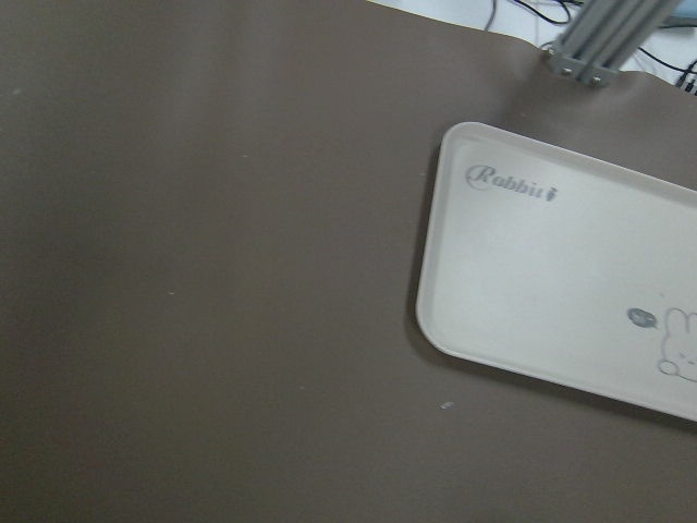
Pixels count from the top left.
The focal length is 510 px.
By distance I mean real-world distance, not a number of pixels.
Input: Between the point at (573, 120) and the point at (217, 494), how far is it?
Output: It comes to 0.465 m.
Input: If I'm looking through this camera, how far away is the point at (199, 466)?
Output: The camera is 0.345 m from the point at (199, 466).
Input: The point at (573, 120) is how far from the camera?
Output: The depth is 0.508 m.
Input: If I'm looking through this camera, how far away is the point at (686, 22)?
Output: It's roughly 0.728 m from the lens.
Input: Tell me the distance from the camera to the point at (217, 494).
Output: Somewhere near 0.341 m.
